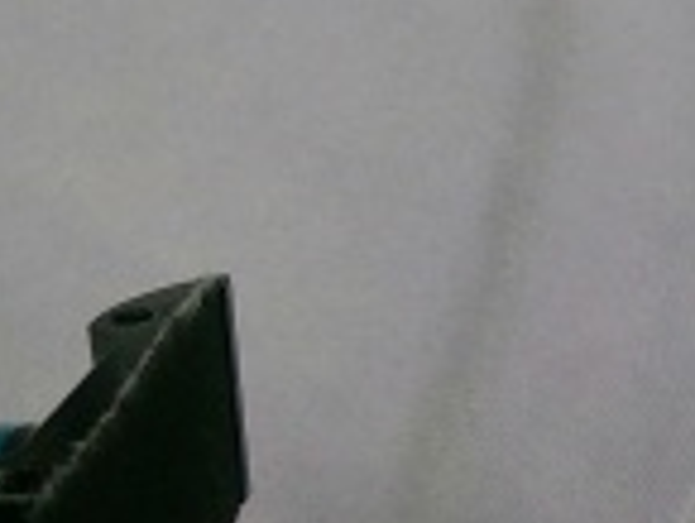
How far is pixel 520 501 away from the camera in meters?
0.151

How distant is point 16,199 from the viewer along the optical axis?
0.211 metres

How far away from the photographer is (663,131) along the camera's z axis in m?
0.201

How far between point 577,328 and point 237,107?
90 mm

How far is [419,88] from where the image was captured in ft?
0.719

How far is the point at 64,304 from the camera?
0.190 m

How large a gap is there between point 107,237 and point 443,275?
6.4cm

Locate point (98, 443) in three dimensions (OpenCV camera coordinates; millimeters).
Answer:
(-17, 13, 76)

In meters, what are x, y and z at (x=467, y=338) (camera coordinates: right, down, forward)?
(0.020, 0.013, 0.172)

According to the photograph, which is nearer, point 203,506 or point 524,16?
point 203,506

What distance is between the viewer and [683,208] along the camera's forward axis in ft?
0.611

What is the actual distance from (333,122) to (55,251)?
0.193 feet

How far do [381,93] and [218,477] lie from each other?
0.136m

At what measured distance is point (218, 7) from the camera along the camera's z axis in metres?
0.248

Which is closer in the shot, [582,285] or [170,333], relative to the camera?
[170,333]

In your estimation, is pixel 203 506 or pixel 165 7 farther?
pixel 165 7

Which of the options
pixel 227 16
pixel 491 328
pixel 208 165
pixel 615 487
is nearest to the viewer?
pixel 615 487

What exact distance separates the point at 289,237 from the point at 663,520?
85mm

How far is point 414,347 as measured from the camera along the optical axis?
0.173m

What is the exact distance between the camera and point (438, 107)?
214 mm

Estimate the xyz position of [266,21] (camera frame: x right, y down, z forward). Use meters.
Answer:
(-0.017, -0.054, 0.242)

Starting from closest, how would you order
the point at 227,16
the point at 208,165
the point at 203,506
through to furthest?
the point at 203,506 < the point at 208,165 < the point at 227,16

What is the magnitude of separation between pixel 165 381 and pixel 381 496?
0.074 m
